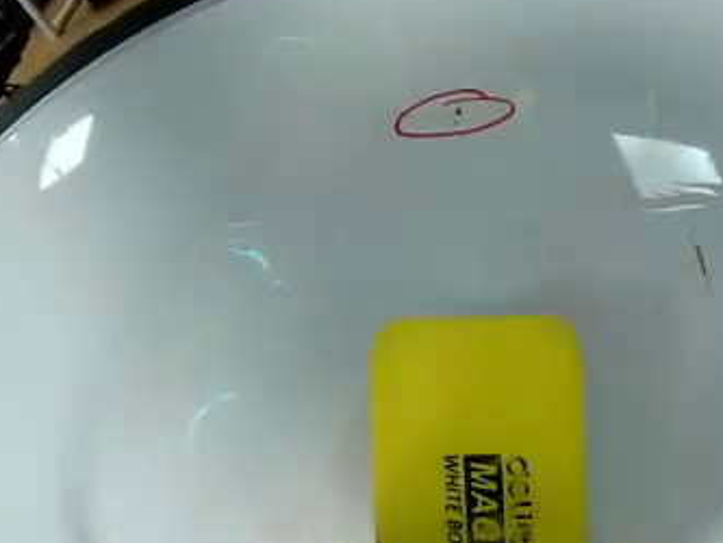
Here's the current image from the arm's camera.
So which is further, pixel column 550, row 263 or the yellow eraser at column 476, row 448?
It's pixel column 550, row 263.
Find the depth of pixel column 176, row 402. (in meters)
I'd say 0.147 meters.
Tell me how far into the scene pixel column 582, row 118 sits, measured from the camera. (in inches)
Roughly 5.9 inches from the viewpoint.
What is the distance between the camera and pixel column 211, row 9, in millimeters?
Roughly 241 millimeters.
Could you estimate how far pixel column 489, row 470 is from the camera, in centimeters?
Close to 8.4 centimeters.
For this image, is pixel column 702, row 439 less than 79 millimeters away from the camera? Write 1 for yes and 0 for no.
0
